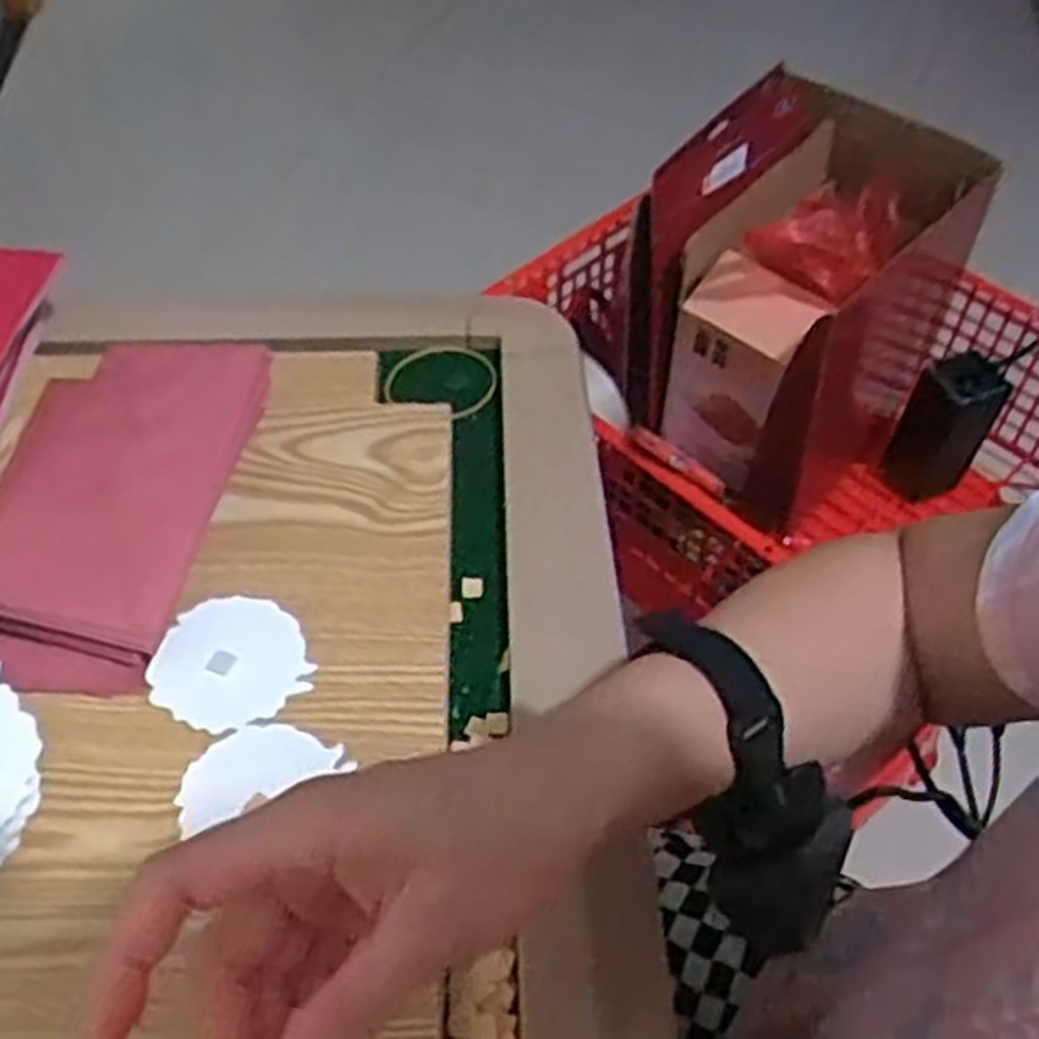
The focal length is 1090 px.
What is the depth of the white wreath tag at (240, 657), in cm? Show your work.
Edge pixels: (147, 667), (315, 667)
True size ≈ 7.7 cm
Apparent size = 315 − 147 = 168 px
Distance = focal length × true size ÷ apparent size = 1090 × 7.7 ÷ 168 = 50.0 cm
